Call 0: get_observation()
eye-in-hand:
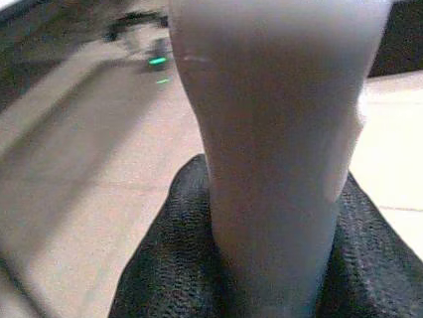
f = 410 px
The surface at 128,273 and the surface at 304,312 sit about 0.029 meters from each other.
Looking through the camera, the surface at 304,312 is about 0.067 meters away.
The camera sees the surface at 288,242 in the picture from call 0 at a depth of 0.057 meters.
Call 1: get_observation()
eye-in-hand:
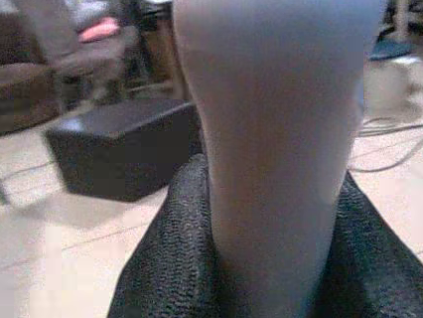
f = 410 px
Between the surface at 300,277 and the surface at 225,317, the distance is 0.015 meters.
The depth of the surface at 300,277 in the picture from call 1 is 0.062 meters.
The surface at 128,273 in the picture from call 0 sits 0.064 meters from the camera.
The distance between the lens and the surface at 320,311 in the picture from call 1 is 0.070 meters.
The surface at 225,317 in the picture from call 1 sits 0.068 meters from the camera.
